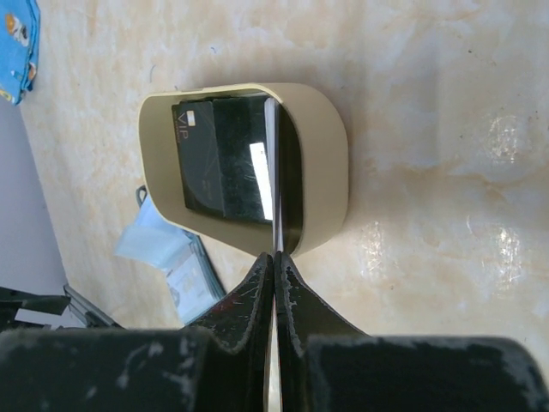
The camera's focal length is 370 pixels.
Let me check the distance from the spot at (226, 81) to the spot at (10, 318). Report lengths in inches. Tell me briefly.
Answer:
About 17.5 in apart.
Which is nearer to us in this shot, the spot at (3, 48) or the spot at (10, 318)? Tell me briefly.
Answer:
Looks like the spot at (10, 318).
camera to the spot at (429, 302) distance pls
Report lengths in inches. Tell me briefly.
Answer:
Maybe 7.7 in.
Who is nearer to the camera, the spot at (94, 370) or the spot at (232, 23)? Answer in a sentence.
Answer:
The spot at (94, 370) is closest.
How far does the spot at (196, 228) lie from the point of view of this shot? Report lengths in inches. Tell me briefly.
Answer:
Approximately 10.9 in.
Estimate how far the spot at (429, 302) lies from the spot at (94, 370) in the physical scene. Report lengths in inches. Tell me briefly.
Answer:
About 7.6 in, straight-line.
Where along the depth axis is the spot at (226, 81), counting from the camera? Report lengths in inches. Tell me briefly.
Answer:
10.9 in, roughly.
